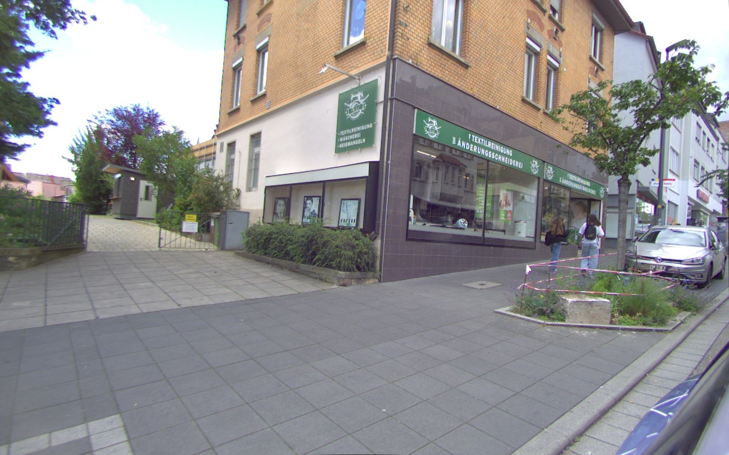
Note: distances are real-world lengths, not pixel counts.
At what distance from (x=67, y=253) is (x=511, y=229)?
13.0 m

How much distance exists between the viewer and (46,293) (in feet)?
19.4

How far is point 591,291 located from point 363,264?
4309 mm

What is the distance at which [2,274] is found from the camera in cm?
707

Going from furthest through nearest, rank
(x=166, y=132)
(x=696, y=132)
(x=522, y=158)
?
(x=696, y=132) → (x=166, y=132) → (x=522, y=158)

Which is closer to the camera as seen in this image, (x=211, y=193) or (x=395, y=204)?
(x=395, y=204)

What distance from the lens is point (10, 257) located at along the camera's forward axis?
24.1ft

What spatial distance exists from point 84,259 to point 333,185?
19.6ft

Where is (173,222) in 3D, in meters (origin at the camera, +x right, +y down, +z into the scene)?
(-7.56, -0.01, 15.31)

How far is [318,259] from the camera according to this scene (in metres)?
8.54

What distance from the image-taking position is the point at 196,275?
7.76 metres

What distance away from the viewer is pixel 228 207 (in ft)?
47.0

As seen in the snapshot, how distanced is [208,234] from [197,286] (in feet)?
23.2

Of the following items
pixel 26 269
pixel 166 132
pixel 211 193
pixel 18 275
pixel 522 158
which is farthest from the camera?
pixel 166 132

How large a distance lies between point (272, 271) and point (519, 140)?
8.30m

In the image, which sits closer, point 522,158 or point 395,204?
point 395,204

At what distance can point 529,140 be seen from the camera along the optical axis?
469 inches

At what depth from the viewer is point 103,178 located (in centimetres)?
3252

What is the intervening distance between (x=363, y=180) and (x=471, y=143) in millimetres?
3262

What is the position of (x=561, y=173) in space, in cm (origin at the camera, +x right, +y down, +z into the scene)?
(716, -172, 1338)

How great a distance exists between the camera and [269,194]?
470 inches

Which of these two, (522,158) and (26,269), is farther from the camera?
(522,158)

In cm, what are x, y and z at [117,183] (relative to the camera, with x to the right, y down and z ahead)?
(-1384, -218, 2157)
